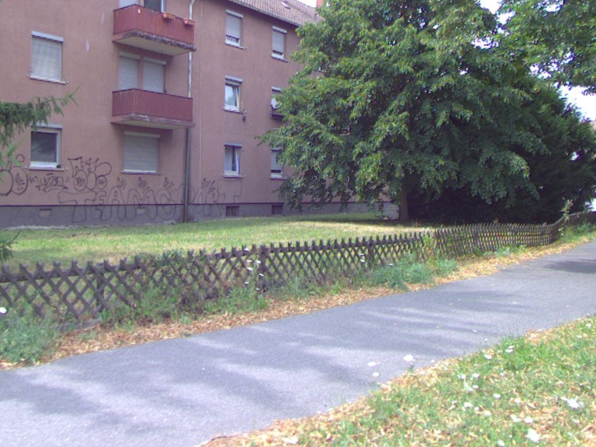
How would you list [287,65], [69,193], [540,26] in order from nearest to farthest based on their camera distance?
[540,26] → [69,193] → [287,65]

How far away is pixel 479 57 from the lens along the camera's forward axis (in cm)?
2162

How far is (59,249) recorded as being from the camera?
11.5 meters

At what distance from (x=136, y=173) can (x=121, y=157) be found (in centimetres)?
87

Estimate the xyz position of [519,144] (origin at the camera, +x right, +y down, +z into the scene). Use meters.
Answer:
(8.17, -2.93, 25.51)

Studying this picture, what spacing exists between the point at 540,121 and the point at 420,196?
531cm

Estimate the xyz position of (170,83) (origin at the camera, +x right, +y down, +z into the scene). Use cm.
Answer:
(-489, -516, 2361)

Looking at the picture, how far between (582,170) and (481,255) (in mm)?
15637

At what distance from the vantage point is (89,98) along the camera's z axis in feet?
66.4

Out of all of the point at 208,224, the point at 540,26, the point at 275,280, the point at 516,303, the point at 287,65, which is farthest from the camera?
the point at 287,65

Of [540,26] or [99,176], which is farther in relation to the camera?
[99,176]

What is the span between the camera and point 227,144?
90.1ft

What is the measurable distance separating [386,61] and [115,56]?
9152mm

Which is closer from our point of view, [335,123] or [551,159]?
[335,123]

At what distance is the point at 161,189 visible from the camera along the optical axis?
2341 cm

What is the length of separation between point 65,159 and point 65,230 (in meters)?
3.45

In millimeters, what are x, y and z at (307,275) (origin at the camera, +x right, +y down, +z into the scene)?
(100, 657, 8489)

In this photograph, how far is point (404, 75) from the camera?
75.1 ft

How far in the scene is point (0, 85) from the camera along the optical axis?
17380 mm

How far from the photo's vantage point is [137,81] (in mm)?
22242

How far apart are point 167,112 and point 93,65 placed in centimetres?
309

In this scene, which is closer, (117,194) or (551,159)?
(117,194)

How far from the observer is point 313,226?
20783mm
